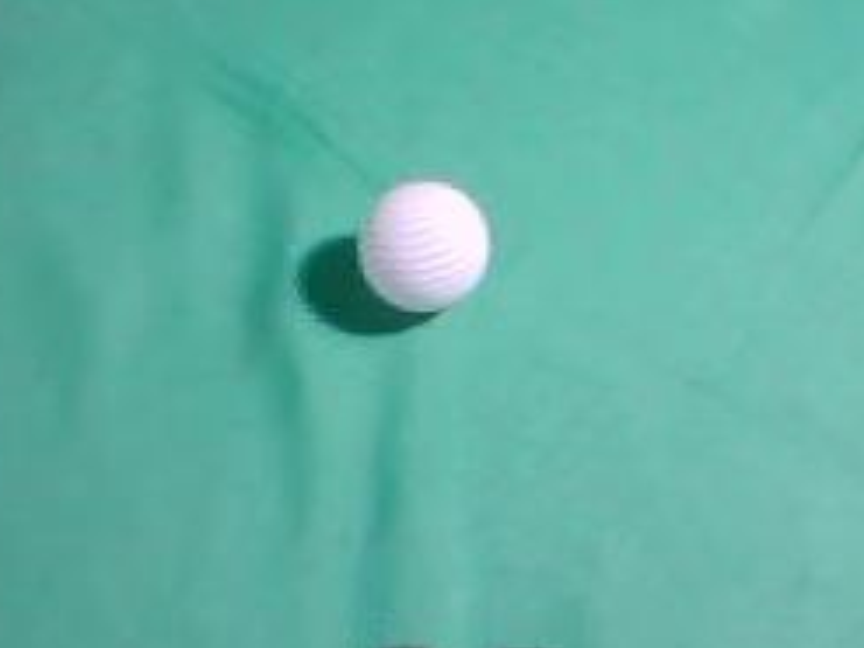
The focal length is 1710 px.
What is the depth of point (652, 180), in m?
0.587
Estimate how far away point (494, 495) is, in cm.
51.9
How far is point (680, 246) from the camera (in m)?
0.570
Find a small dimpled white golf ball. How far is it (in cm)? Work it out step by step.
Pixel: (425, 243)
Edge pixels: (425, 183), (425, 309)
Span in the image = 309 − 183 = 126 px
True span ≈ 3.9 cm
Distance from the camera = focal length × true span ÷ span in the image = 1710 × 3.9 ÷ 126 = 52.9 cm
